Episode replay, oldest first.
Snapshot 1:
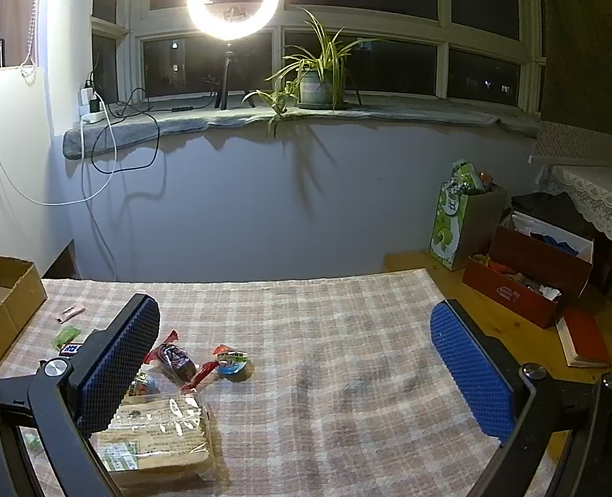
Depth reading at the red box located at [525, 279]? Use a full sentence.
In this image, the depth of the red box located at [525, 279] is roughly 774 mm.
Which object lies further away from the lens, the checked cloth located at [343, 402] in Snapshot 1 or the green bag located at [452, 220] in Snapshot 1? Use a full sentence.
Ranking the checked cloth located at [343, 402] in Snapshot 1 and the green bag located at [452, 220] in Snapshot 1 by depth, the farther comes out as the green bag.
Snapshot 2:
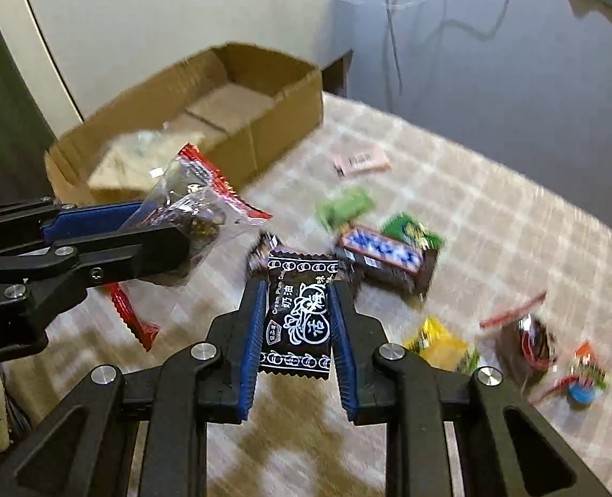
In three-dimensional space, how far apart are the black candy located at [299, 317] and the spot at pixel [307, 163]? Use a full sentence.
The Euclidean distance from the black candy located at [299, 317] to the spot at pixel [307, 163] measures 207 mm.
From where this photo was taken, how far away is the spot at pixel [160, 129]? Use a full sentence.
From where the picture was taken, the spot at pixel [160, 129] is about 340 mm away.
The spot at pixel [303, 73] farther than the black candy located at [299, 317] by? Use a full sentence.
Seen from the camera, the spot at pixel [303, 73] lies further off than the black candy located at [299, 317] by about 180 mm.
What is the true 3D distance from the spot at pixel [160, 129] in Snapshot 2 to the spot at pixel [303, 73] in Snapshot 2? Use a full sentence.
Going straight from the spot at pixel [160, 129] in Snapshot 2 to the spot at pixel [303, 73] in Snapshot 2 covers 179 mm.
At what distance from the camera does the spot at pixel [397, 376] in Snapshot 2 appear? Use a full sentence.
Seen from the camera, the spot at pixel [397, 376] in Snapshot 2 lies at a depth of 73 mm.
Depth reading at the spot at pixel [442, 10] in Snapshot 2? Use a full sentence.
In camera coordinates, the spot at pixel [442, 10] in Snapshot 2 has a depth of 487 mm.
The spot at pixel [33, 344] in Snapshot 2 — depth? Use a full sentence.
The z-distance from the camera to the spot at pixel [33, 344] in Snapshot 2 is 64 mm.
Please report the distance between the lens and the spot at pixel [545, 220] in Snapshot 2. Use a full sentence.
The z-distance from the camera to the spot at pixel [545, 220] in Snapshot 2 is 236 mm.
